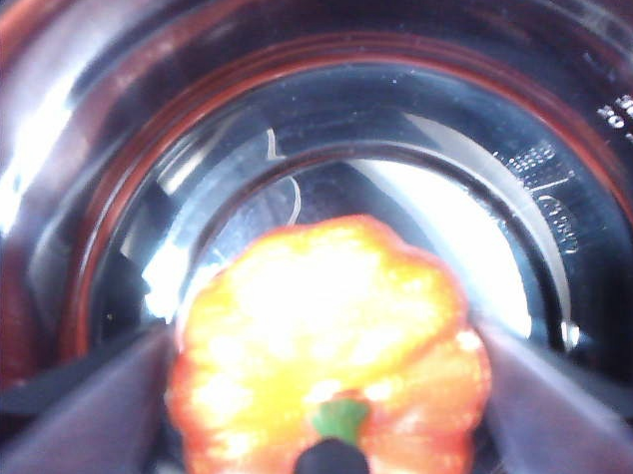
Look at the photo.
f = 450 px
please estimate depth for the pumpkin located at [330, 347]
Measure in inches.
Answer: Estimated at 4.0 inches.
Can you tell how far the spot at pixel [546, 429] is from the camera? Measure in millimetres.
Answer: Its depth is about 92 millimetres.
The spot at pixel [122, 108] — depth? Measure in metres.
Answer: 0.129 metres, roughly.
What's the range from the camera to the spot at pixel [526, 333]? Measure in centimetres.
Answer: Its depth is about 16.3 centimetres.
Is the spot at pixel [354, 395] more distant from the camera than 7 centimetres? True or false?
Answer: True
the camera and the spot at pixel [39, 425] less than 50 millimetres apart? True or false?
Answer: False
